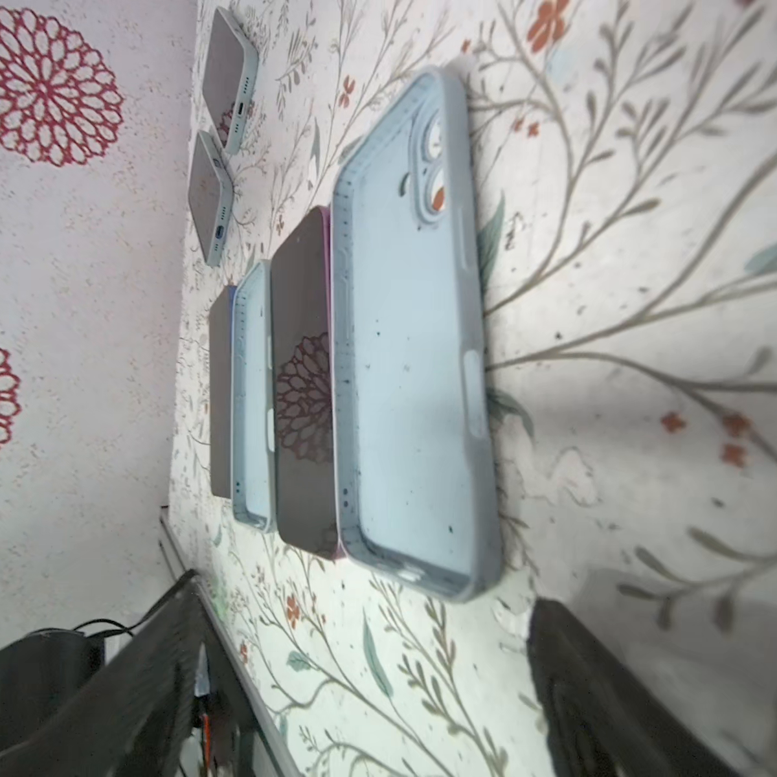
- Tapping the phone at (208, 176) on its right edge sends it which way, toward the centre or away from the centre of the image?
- away from the centre
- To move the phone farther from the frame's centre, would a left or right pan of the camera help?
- right
